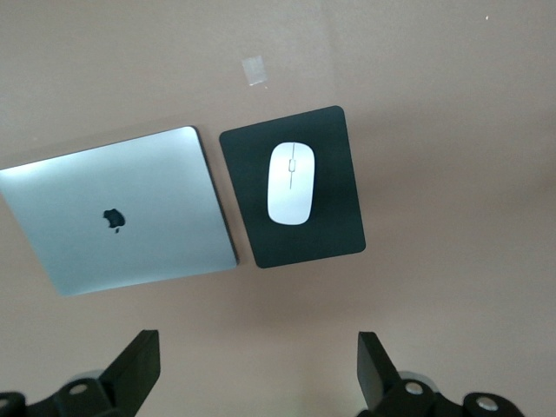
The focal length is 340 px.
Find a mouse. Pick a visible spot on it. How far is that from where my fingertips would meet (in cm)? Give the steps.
Where the fingertips would meet: at (259, 339), depth ~ 16.4 cm
Mouse: at (292, 158), depth ~ 42.7 cm
Forward = object depth - fingertip depth = 42.7 - 16.4 = 26.3 cm
Right of the fingertips ~ 2.5 cm
Down from the fingertips ~ -13.0 cm
Total distance = sqrt(forward**2 + right**2 + down**2) = sqrt(26.3**2 + 2.5**2 + (-13.0)**2) = 29.4 cm
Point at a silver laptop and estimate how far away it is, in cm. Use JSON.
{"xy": [124, 213], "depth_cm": 47.5}
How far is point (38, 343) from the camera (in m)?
0.595
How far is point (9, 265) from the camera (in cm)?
53.5
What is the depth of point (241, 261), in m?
0.503
